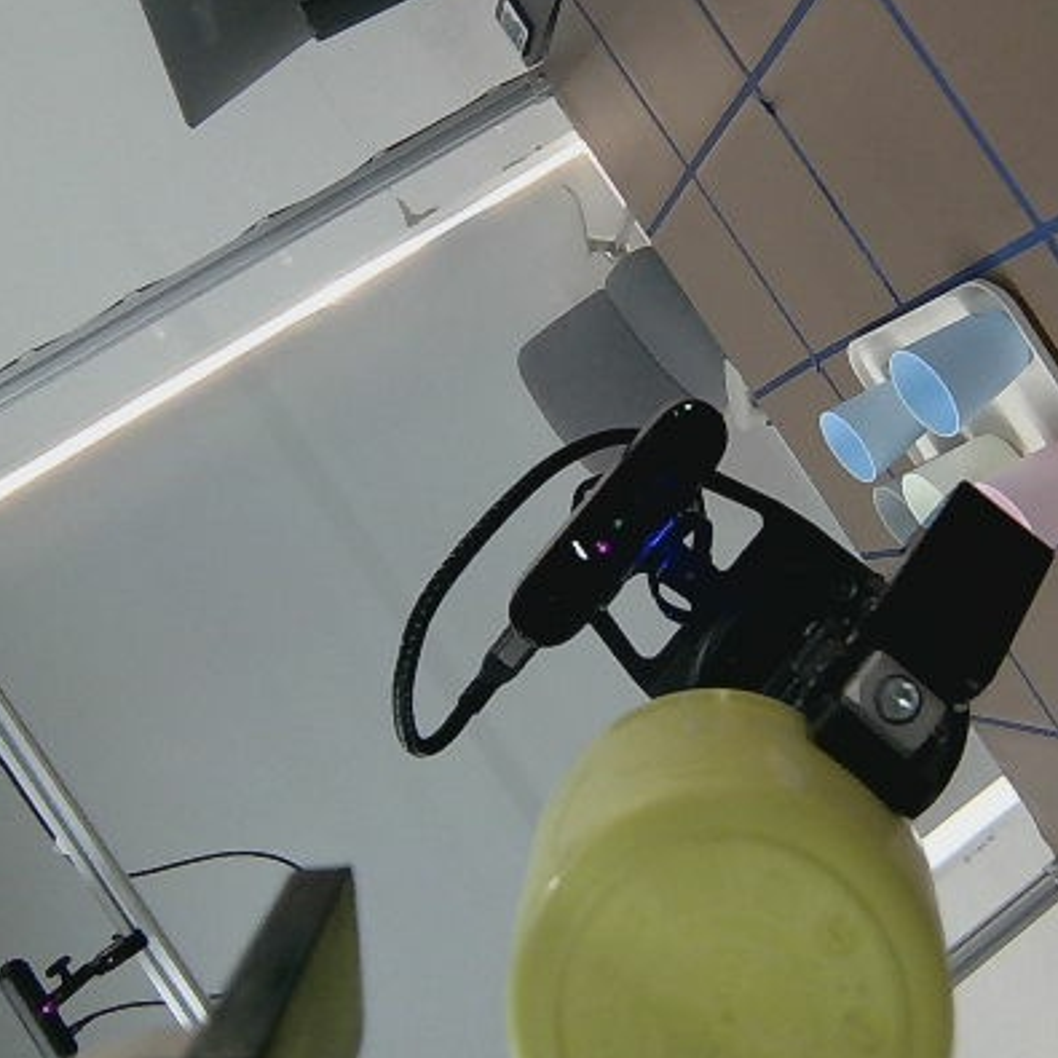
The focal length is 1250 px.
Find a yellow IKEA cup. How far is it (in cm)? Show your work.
Location: (727, 922)
Edges: (529, 886), (930, 886)
Size in pixels = 930 − 529 = 401 px
True size ≈ 7.7 cm
Depth = focal length × true size / size in pixels = 1250 × 7.7 / 401 = 24.0 cm
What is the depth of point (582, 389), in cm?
244.2
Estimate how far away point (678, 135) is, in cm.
127.8
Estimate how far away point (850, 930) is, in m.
0.228
